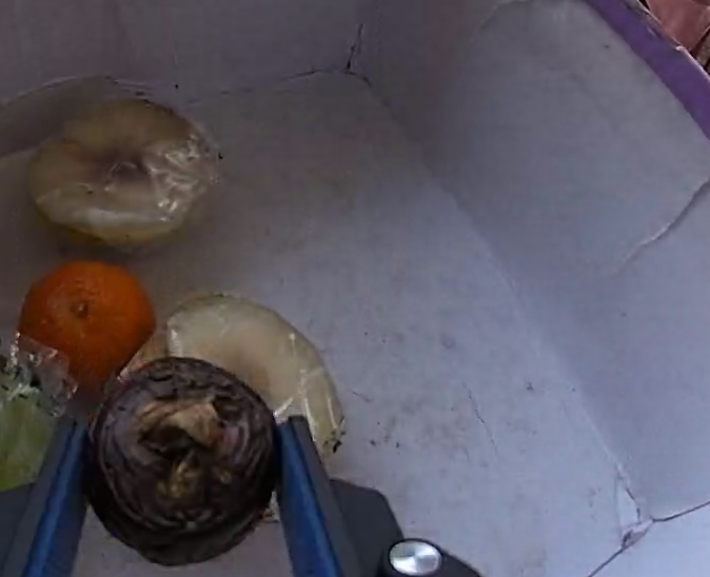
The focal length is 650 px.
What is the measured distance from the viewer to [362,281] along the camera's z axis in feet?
0.774

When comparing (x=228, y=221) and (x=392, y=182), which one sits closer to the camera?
(x=228, y=221)

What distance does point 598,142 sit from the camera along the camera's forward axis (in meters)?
0.207

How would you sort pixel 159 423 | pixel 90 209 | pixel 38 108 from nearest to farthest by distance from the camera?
pixel 159 423
pixel 90 209
pixel 38 108

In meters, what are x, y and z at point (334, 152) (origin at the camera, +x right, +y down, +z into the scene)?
(-0.007, -0.055, 0.262)

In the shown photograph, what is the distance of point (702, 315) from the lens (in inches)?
7.44

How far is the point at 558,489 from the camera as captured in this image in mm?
217

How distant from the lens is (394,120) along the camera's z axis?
0.918 ft

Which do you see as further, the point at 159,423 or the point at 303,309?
the point at 303,309

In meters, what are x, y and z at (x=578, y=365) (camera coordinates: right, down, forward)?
(0.087, 0.029, 0.237)

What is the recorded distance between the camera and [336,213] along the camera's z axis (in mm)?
248

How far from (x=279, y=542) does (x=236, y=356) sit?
0.060 m

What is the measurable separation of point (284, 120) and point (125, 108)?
7.4cm

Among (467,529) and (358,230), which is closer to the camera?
(467,529)

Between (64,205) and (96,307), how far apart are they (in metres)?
0.040

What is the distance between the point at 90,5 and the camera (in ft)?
0.618

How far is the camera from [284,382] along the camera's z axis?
6.88 inches

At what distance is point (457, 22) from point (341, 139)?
70 millimetres

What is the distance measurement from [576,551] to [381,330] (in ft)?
0.351

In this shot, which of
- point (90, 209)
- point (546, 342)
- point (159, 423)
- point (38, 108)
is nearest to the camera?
point (159, 423)

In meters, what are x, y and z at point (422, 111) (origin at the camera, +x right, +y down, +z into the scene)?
(0.031, -0.073, 0.266)

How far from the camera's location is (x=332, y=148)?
0.263m

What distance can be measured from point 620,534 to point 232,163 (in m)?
0.205
